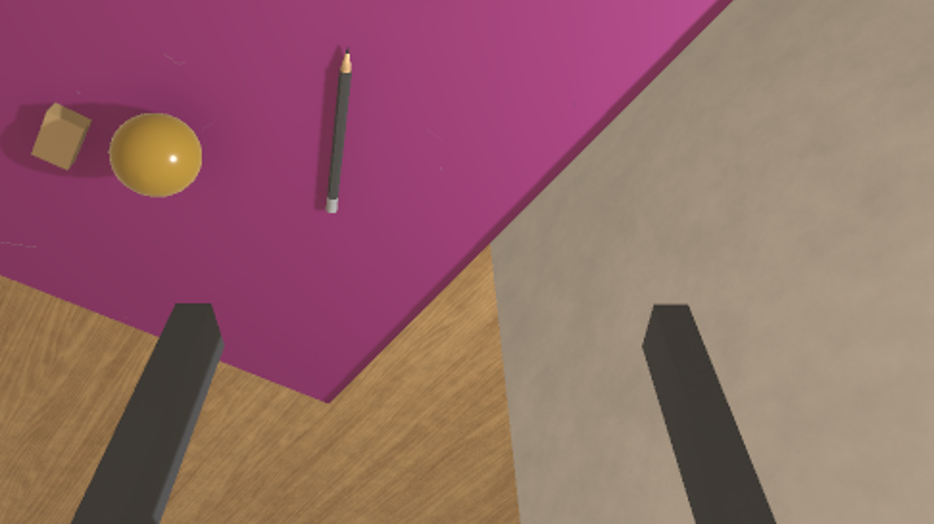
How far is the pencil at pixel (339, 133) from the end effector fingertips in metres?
~0.323 m.

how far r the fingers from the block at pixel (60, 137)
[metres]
~0.405 m.

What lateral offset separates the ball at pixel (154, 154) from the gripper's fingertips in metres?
Left 0.187 m.

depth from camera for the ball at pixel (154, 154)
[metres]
~0.409 m.

